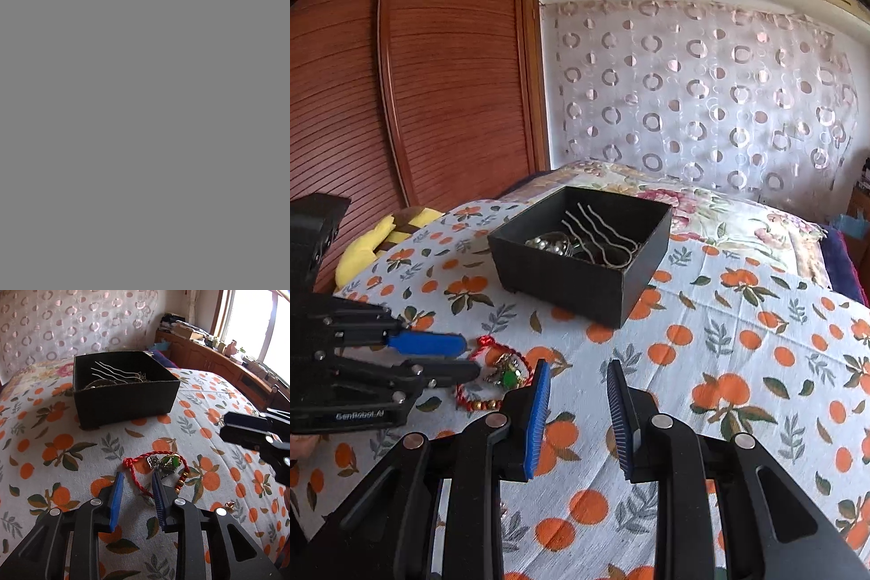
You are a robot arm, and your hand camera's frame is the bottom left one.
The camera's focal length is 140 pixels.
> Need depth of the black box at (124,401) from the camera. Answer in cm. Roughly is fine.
15 cm
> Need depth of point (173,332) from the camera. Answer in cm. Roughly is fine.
153 cm
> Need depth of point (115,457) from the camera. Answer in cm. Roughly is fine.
14 cm
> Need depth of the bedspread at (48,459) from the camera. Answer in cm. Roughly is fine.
12 cm
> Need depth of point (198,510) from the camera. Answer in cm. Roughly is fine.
7 cm
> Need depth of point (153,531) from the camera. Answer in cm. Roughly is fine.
10 cm
